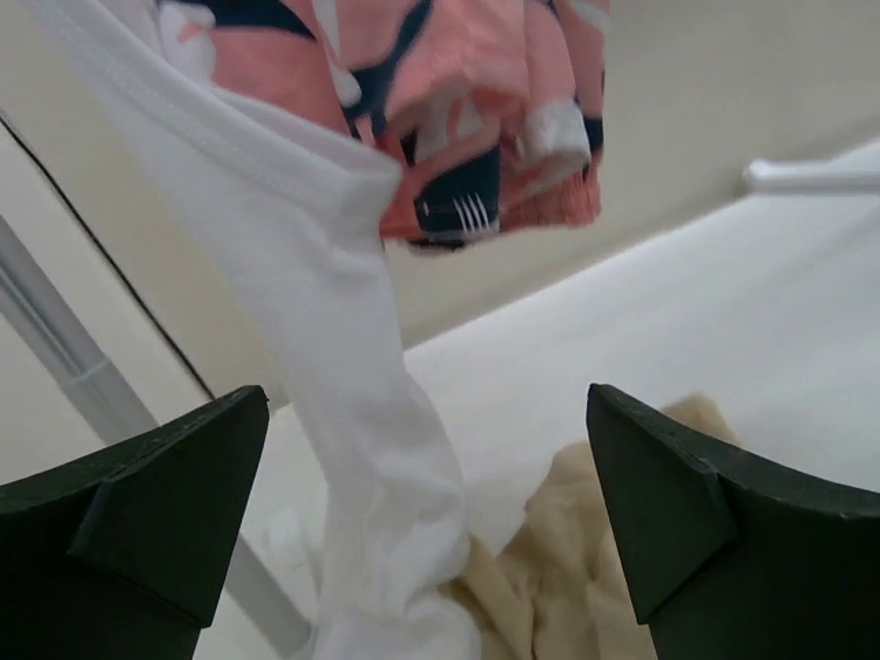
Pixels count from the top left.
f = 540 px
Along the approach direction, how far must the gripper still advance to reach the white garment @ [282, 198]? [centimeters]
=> About 5.7 centimeters.
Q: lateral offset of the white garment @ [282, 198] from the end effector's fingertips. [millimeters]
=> Approximately 44 millimeters to the left.
